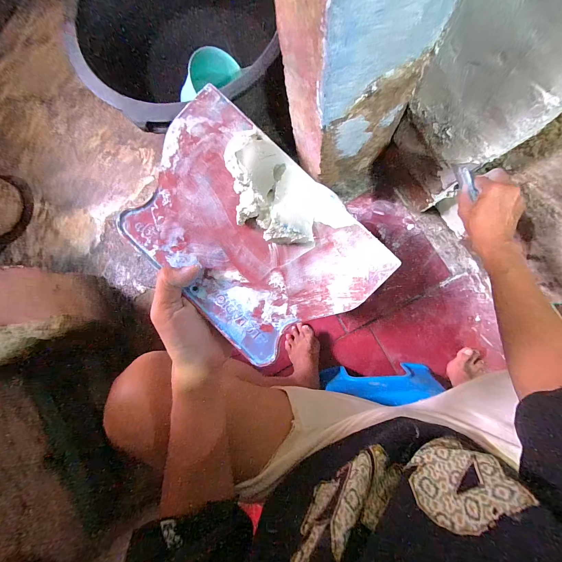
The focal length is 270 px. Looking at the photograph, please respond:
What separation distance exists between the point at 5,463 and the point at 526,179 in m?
1.134

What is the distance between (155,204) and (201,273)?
0.231 ft

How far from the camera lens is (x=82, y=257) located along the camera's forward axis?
2.666 feet

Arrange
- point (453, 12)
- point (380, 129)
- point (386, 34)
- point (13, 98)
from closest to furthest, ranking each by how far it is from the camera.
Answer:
point (386, 34), point (453, 12), point (380, 129), point (13, 98)

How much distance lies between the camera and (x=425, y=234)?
2.248 ft

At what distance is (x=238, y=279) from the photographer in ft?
0.741

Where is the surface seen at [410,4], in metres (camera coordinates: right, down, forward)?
(0.133, -0.283, 0.278)

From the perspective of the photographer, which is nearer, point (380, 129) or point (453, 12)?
point (453, 12)

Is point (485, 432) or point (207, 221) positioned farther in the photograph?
point (485, 432)

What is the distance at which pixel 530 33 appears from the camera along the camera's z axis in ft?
0.877

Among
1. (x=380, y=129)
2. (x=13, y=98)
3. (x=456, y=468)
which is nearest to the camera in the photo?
(x=456, y=468)

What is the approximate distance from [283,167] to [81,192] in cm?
87.5

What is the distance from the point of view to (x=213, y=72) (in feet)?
2.126

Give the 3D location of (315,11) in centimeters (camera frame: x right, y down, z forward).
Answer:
(3.6, -28.2, 28.5)

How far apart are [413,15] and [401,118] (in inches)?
10.91

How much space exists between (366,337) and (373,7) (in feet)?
1.996

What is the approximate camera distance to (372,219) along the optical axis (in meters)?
0.689

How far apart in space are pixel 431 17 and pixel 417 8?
0.049 m

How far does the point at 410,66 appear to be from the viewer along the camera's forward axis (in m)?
0.392

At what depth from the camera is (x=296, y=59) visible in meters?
0.381

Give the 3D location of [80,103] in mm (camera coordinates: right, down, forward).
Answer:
(-643, -567, 870)

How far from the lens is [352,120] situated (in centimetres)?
46.0

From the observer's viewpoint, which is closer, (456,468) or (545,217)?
(456,468)
